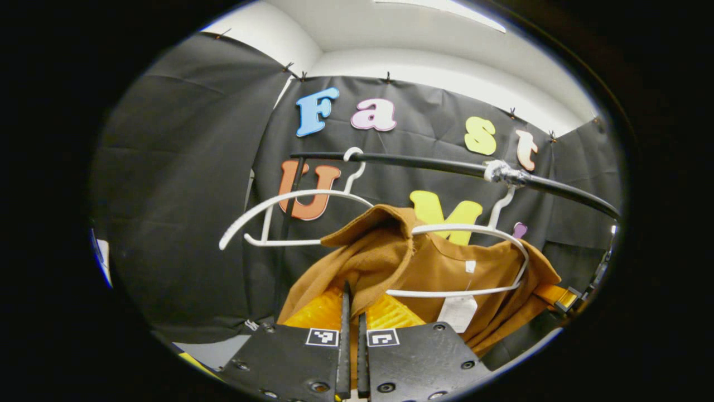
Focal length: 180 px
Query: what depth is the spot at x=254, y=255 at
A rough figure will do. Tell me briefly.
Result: It's roughly 32 inches from the lens.
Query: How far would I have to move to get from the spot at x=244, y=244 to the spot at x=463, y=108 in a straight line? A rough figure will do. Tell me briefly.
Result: My estimate is 56 inches.
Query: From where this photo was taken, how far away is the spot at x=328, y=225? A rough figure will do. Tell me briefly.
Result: 31 inches or so.
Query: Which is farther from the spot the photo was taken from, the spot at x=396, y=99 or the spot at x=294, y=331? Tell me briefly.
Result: The spot at x=396, y=99 is further away.
